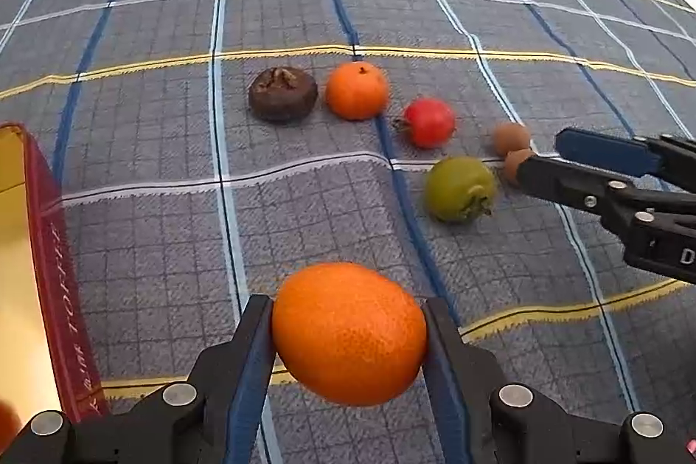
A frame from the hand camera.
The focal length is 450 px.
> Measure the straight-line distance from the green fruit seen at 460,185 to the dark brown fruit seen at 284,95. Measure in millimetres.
116 millimetres
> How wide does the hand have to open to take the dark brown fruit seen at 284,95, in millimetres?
43 millimetres
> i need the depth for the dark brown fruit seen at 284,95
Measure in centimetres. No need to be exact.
26 centimetres
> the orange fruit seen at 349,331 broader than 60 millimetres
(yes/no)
no
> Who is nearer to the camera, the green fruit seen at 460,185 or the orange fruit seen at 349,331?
the orange fruit
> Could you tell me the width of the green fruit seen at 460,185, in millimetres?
39 millimetres
